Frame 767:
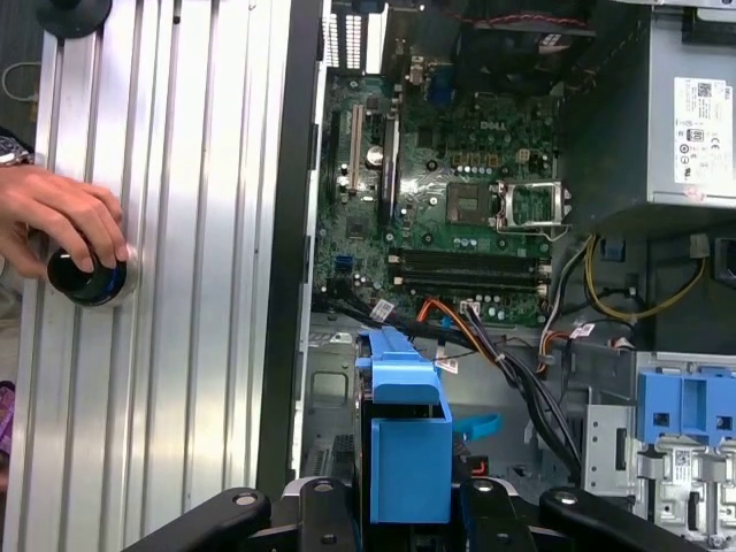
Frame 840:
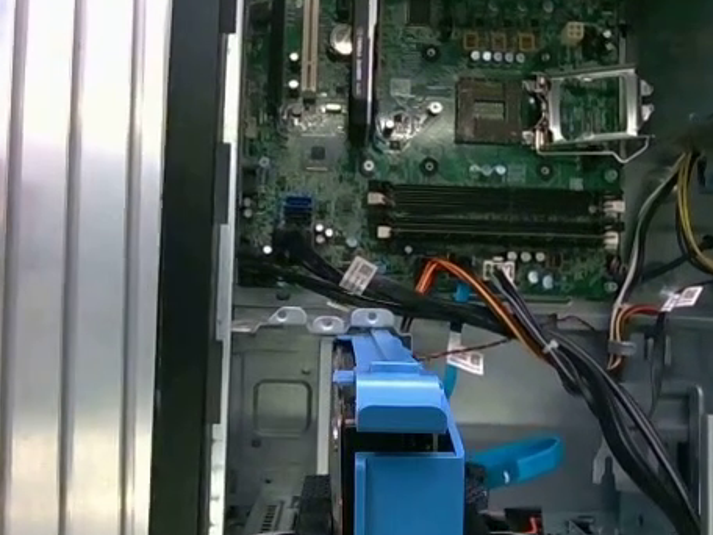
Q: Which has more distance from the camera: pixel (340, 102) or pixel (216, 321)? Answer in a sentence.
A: Pixel (340, 102) lies farther out.
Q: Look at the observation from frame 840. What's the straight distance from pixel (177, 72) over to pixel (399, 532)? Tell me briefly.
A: Close to 19.0 cm.
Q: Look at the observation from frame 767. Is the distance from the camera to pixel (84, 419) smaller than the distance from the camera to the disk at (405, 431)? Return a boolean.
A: false
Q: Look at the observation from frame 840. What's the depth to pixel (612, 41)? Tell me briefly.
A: Estimated at 40.5 cm.
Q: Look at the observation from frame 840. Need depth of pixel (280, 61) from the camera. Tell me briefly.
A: About 39.3 cm.
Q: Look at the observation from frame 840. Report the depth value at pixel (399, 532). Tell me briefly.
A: Roughly 11.3 cm.
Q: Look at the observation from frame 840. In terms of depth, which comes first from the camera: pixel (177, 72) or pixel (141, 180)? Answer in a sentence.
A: Pixel (177, 72) is in front.
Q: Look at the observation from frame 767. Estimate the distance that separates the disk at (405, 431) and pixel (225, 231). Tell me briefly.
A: About 40.0 cm apart.
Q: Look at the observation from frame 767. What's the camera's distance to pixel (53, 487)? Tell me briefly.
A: Looks like 44.9 cm.
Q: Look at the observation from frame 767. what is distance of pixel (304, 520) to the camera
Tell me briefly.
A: 9.7 cm or so.
